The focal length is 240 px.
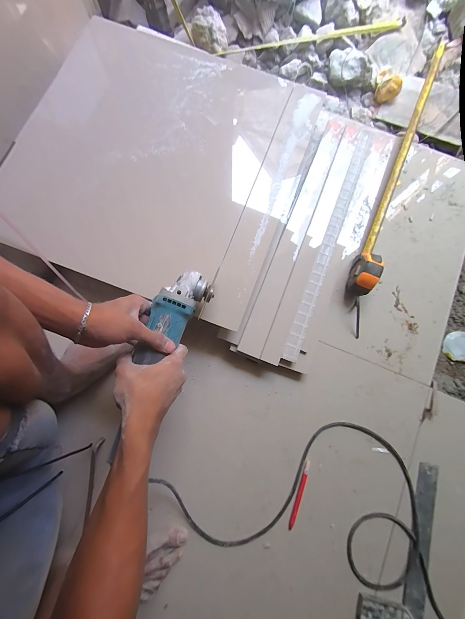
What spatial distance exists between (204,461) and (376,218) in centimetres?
67.9

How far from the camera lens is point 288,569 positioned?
18.36 inches

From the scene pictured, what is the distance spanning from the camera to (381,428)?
1.654 feet

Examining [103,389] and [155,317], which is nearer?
[155,317]

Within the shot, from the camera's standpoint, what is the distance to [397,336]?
21.43 inches

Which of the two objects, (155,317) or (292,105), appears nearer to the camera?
(155,317)

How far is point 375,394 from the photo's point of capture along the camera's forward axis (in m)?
0.516

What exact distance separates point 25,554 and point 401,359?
71.7 cm

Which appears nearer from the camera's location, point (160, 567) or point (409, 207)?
point (160, 567)

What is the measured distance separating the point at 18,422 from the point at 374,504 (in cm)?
63.6

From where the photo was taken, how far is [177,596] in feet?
1.498

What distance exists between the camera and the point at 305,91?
0.554m

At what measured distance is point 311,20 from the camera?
2.336 ft

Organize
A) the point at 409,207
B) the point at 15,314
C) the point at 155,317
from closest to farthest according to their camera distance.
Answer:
the point at 15,314 < the point at 155,317 < the point at 409,207

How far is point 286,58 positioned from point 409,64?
0.379 meters

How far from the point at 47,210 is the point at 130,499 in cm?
76.7

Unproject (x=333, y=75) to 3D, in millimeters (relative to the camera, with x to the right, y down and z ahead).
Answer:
(307, -713, 715)

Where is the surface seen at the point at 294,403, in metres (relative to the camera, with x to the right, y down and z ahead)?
(0.135, 0.205, 0.512)

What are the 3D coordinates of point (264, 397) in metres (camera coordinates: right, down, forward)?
(0.071, 0.192, 0.515)

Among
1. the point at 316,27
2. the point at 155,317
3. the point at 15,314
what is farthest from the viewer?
the point at 316,27

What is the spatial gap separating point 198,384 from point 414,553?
21.06 inches

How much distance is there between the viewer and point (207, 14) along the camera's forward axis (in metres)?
0.662

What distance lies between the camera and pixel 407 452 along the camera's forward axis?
49.8 centimetres
